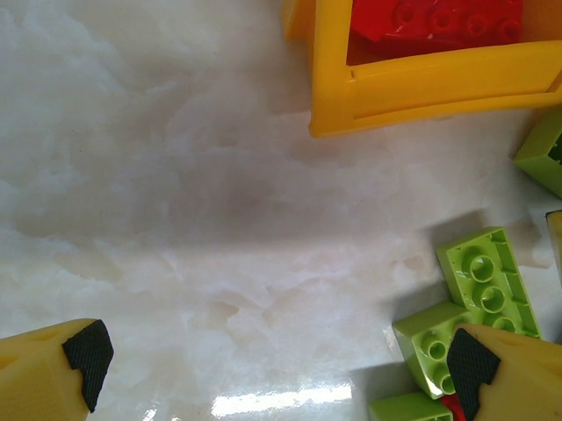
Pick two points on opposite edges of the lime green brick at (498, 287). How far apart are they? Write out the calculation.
Actual span ≈ 3.3 cm
Edges: (455, 302), (522, 280)
Span in the image = sqrt((522 - 455)^2 + (302 - 280)^2) = 71 px
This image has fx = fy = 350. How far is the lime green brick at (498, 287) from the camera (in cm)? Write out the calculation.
Distance from the camera = focal length * actual span / span in the image = 350 * 3.3 / 71 = 16.3 cm
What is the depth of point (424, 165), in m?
0.17
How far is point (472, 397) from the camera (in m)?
0.08
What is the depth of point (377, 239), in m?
0.17
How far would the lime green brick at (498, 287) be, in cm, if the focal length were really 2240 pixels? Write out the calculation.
Distance from the camera = focal length * actual span / span in the image = 2240 * 3.3 / 71 = 104.1 cm
